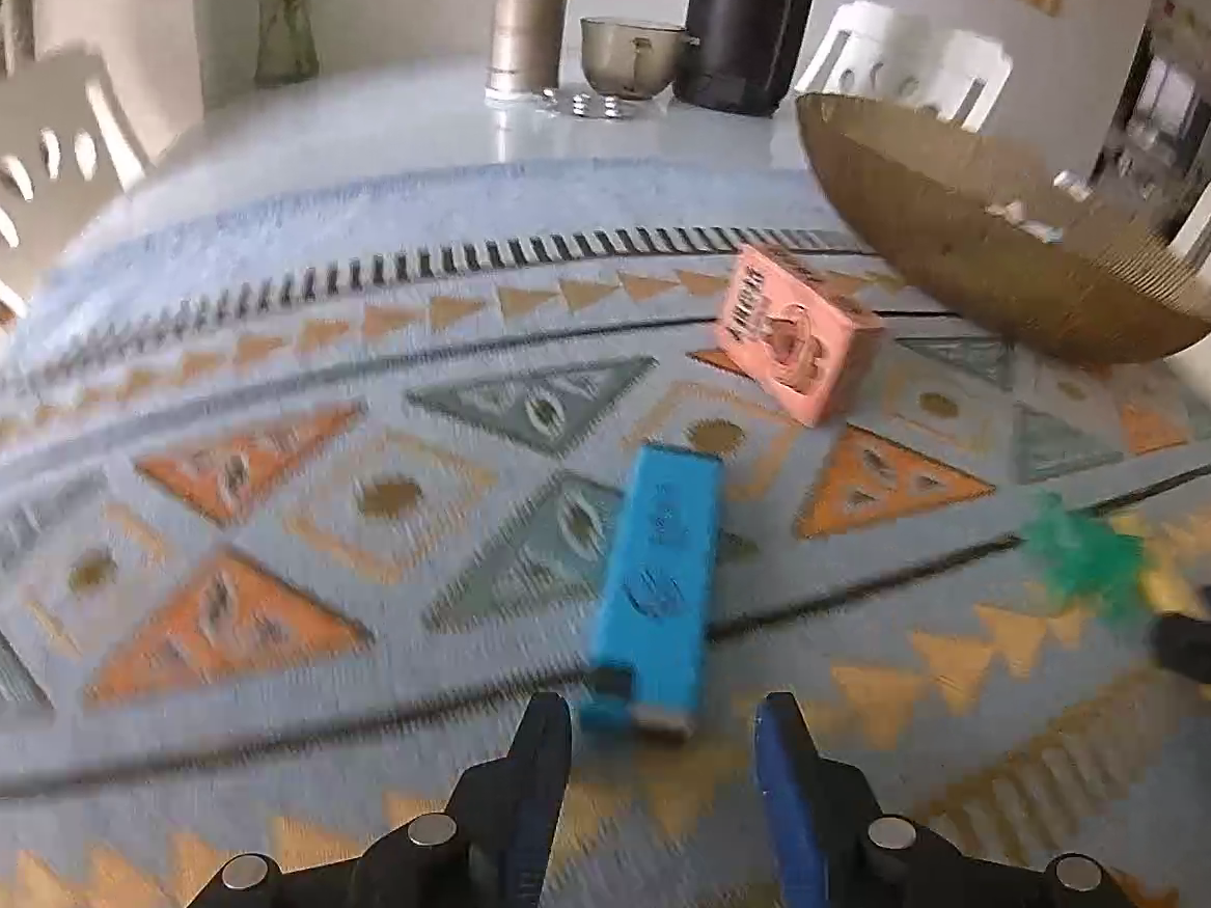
Which side of the image centre is crowded by the orange box located at (798, 344), left or right?
(a) right (b) left
a
Of the left or right border of the picture, which does the orange box located at (798, 344) sit away from?
(a) right (b) left
b
